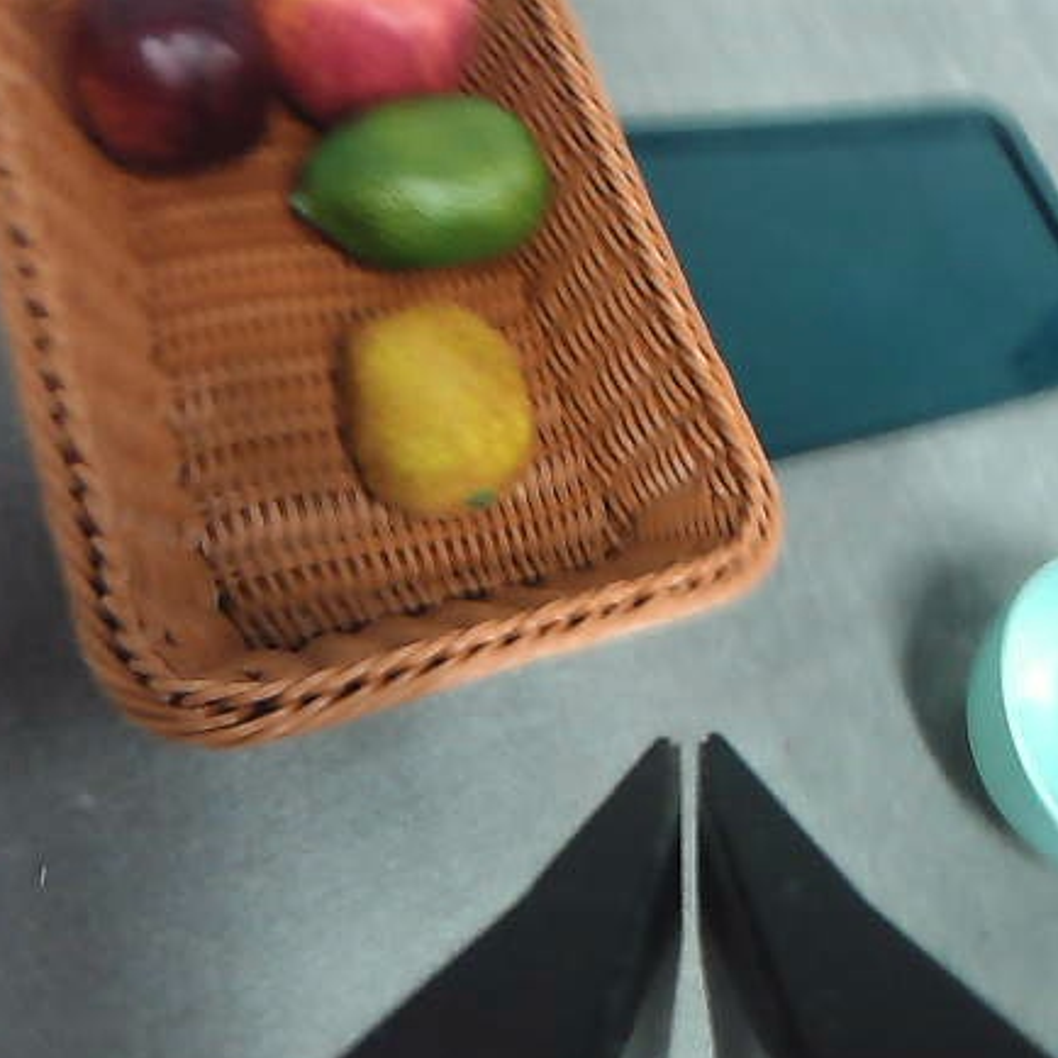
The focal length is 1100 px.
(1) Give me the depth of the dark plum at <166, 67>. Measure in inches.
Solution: 13 inches.
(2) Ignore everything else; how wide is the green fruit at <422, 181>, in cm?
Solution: 6 centimeters.
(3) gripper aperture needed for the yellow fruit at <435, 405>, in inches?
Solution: 2 inches.
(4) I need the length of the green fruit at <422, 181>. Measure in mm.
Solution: 83 millimeters.
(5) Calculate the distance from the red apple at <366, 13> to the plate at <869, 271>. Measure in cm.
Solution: 23 centimeters.
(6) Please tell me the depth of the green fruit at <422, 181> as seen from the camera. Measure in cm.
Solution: 36 centimeters.
